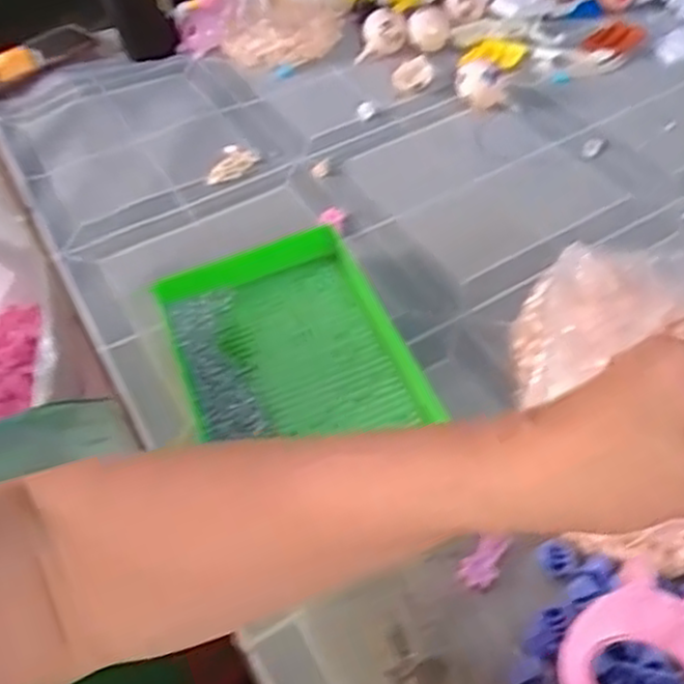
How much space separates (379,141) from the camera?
2.548ft

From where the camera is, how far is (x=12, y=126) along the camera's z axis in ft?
2.900

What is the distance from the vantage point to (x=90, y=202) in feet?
2.492

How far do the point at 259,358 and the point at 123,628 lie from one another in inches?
10.63

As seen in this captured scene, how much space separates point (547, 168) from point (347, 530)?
1.553 ft

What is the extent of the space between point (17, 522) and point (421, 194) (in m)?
0.474

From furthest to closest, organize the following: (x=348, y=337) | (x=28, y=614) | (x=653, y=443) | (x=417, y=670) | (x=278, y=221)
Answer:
(x=278, y=221), (x=348, y=337), (x=417, y=670), (x=28, y=614), (x=653, y=443)

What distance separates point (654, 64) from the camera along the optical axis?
78.6cm

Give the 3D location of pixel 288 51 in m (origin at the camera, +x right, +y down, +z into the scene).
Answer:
(-0.060, -0.342, 0.902)

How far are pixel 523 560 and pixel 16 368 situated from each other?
0.925 meters

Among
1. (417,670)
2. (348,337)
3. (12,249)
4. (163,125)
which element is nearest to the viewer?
(417,670)

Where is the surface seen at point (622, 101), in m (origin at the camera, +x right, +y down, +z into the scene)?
(0.289, -0.249, 0.751)

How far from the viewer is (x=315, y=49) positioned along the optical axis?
3.012ft

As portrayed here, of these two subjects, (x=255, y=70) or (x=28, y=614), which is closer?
(x=28, y=614)

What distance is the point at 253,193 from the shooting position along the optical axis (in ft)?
2.444

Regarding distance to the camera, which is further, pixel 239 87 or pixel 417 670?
pixel 239 87

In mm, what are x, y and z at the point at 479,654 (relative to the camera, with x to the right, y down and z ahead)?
(75, 170, 411)

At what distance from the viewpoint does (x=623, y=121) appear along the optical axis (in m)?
0.728

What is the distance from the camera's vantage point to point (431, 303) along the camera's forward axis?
60.2 centimetres

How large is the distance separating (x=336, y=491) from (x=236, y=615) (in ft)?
0.241

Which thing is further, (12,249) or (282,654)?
(12,249)

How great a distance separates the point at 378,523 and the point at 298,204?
1.507 feet

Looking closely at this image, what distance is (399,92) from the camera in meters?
0.821
